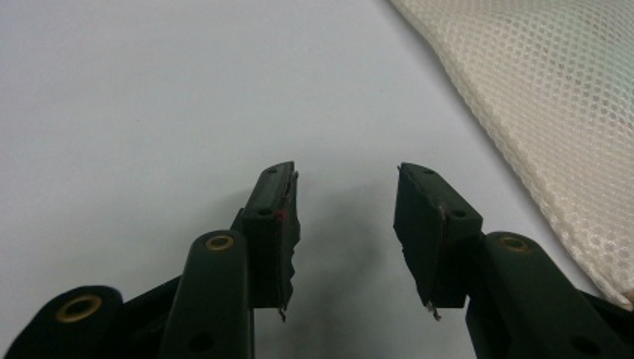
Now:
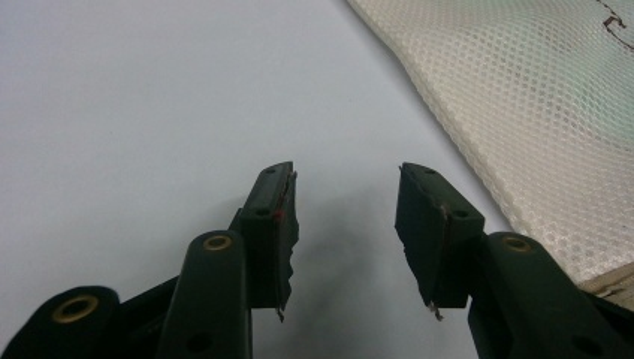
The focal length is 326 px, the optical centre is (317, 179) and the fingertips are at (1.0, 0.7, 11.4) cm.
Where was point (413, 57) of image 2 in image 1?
[448, 46]
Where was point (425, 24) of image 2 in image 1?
[462, 11]
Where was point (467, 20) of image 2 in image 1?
[507, 6]
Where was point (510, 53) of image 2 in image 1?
[554, 42]
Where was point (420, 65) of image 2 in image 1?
[456, 54]
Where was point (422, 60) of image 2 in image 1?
[458, 49]
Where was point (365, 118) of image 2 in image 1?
[395, 110]
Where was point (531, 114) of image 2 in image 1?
[575, 109]
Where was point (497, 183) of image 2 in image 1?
[537, 182]
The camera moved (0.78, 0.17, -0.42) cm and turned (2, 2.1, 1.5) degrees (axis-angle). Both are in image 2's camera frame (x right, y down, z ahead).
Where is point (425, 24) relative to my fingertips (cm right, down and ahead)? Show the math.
Match in image 1: (462, 11)
Lens distortion: small
Corrected for the turn = (462, 11) rotated by (-2, -2.1, -1.5) degrees = (441, 24)
Parallax in x = 441 − 425 = 16 px
Pixels from centre = 441 − 317 = 124 px
Depth = (focal length × move right − pixels from centre × move ahead) / parallax = (326 × 0.78 − 124 × (-0.42)) / 16 = (254.28 − (-52.08)) / 16 = 306.36 / 16 = 19.1 cm
Right of the camera = (x − centre x) × depth / focal length = (425 − 317) × 19.1 / 326 = 6.3 cm
Down from the camera = (y − centre y) × depth / focal length = (24 − 179) × 19.1 / 326 = -9.1 cm
Offset = (right, down, depth) − fingertips = (6.3, -9.1, 19.1) − (1.0, 0.7, 11.4) = (5.3, -9.8, 7.7) cm
Between the fingers? no
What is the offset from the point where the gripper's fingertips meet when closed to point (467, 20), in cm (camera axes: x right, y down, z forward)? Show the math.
Match in image 1: (507, 6)
Lens distortion: small, but the parallax is too slight for a reliable depth
Depth by eye ≈ 18.5 cm
Right of the camera ≈ 8.6 cm
Down from the camera ≈ -9.2 cm
Offset = (right, down, depth) − fingertips = (8.6, -9.2, 18.5) − (1.0, 0.7, 11.4) = (7.6, -9.9, 7.1) cm
Between the fingers? no
